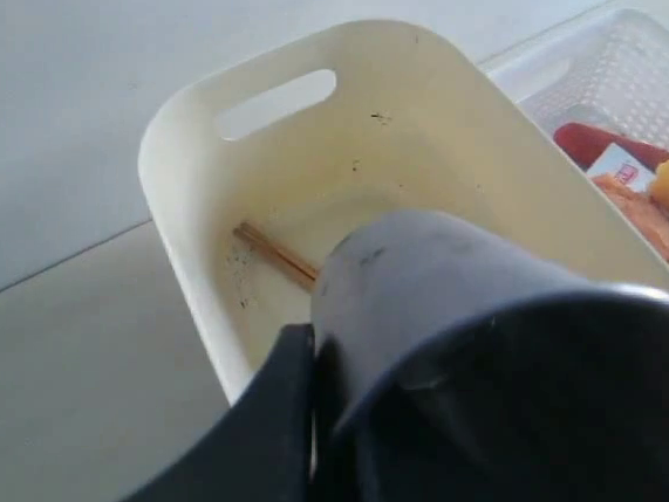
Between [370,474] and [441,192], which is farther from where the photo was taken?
[441,192]

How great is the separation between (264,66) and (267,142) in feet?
0.184

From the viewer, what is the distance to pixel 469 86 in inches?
11.86

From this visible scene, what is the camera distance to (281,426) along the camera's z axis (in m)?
0.078

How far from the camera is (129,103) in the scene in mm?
328

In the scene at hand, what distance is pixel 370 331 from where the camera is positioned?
9.8cm

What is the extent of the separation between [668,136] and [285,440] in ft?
1.401

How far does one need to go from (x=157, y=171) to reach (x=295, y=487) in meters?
0.230

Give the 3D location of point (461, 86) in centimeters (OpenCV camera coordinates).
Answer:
(6.8, -8.9, 30.7)

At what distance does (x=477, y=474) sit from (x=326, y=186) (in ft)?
1.174

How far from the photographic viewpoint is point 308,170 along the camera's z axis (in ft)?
1.314

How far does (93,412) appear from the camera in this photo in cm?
35.8

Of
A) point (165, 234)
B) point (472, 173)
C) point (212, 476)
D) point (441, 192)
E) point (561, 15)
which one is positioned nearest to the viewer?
point (212, 476)

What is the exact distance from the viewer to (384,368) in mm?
87

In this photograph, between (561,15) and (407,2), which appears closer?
(407,2)

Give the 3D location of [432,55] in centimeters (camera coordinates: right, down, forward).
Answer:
(5.4, -10.7, 31.2)

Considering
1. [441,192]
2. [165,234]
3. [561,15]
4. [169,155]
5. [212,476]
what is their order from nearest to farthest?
[212,476], [165,234], [169,155], [441,192], [561,15]

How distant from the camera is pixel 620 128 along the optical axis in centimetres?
44.3

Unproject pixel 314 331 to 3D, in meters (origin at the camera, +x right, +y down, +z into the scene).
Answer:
(-0.004, 0.016, 0.115)

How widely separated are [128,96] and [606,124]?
34.8cm

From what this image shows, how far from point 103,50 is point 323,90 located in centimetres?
13.1

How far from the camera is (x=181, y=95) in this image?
28.7cm

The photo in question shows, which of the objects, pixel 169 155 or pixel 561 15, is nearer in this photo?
pixel 169 155
